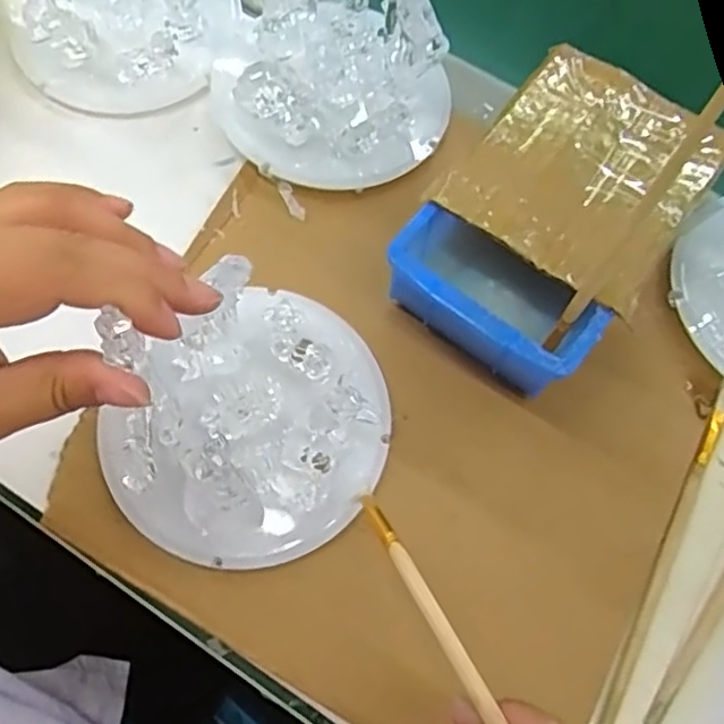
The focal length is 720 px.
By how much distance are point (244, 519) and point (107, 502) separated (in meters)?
0.06

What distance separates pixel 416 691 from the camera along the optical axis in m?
0.30

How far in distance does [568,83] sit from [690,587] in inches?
9.52

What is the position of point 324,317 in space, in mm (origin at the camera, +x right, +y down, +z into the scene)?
(-18, -21, 343)

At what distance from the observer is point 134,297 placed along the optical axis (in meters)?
0.21

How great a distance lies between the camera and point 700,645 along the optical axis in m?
0.32

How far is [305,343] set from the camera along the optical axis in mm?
336

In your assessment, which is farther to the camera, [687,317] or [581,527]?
[687,317]

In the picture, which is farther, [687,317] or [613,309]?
[687,317]

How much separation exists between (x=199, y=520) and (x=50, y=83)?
0.26 metres

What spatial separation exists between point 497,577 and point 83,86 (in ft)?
1.11

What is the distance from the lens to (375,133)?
38.4 centimetres

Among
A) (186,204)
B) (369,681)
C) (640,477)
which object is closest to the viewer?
(369,681)

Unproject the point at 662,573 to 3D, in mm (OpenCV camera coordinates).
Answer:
(134, 94, 323)

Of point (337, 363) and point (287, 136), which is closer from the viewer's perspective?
point (337, 363)

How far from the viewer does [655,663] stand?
310mm

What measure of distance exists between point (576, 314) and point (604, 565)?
4.42 inches

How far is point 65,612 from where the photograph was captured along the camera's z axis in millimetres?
630

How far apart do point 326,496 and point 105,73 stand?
0.27 metres

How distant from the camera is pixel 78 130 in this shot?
1.283ft

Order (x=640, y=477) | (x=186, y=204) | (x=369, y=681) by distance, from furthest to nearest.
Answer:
1. (x=186, y=204)
2. (x=640, y=477)
3. (x=369, y=681)

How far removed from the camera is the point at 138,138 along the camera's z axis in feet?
1.28

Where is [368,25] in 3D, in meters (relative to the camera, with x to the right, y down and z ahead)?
(0.004, -0.185, 0.392)
